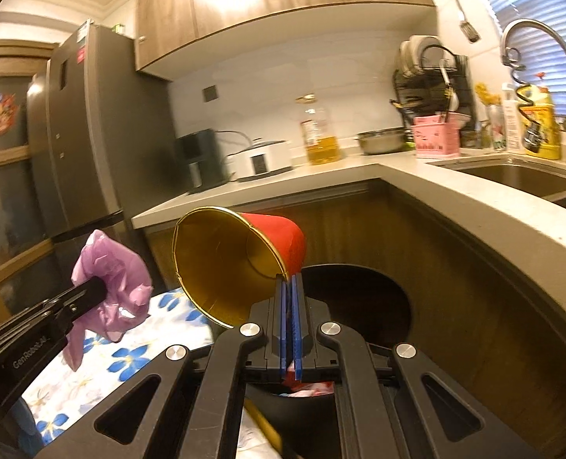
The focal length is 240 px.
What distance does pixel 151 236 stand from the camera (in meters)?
0.928

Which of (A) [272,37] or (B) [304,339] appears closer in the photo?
(B) [304,339]

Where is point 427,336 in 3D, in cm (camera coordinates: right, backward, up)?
(36.7, -49.1, -27.7)

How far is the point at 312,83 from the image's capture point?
1143 mm

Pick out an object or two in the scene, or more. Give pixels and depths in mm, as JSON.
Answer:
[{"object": "pale L-shaped stone countertop", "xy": [464, 211], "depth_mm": 252}, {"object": "round black trash bin", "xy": [367, 300], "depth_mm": 324}, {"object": "dark grey refrigerator", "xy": [93, 133], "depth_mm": 677}]

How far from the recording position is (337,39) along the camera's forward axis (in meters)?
1.026

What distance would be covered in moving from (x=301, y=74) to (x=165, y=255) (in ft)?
3.796

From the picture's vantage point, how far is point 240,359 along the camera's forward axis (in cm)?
6.7

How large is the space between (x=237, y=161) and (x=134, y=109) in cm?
61.3

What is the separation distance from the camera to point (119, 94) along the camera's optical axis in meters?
0.796

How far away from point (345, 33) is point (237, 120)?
0.824 meters

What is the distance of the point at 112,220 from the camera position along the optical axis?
78.4cm

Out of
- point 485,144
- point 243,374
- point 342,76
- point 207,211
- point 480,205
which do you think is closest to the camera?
point 243,374

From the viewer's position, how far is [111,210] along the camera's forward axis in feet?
2.561

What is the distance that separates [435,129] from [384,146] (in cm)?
42.6

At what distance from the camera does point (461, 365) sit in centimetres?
30.3

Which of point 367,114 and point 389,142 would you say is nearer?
point 389,142

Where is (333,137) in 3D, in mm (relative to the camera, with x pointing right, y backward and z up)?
(234, -1045, 427)
